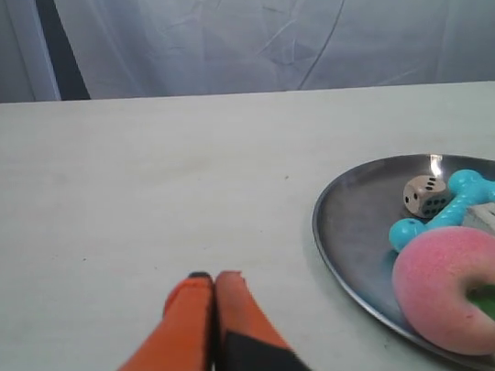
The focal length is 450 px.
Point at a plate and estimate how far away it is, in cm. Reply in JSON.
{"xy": [357, 208], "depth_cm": 42.0}
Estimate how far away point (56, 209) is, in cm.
44.3
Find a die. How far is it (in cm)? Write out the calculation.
Pixel: (427, 194)
Endpoints: (409, 211), (441, 178)
Size in pixels = sqrt((441 - 409)^2 + (211 - 178)^2) = 46 px
Physical size: about 4.0 cm
Depth = focal length * physical size / size in pixels = 450 * 4.0 / 46 = 39.1 cm
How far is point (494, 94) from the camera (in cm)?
63.3
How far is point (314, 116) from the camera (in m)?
0.599
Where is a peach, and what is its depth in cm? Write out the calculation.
Pixel: (449, 261)
Endpoints: (449, 227), (449, 350)
Size in pixels = 350 - 227 = 123 px
Physical size: about 7.2 cm
Depth = focal length * physical size / size in pixels = 450 * 7.2 / 123 = 26.3 cm
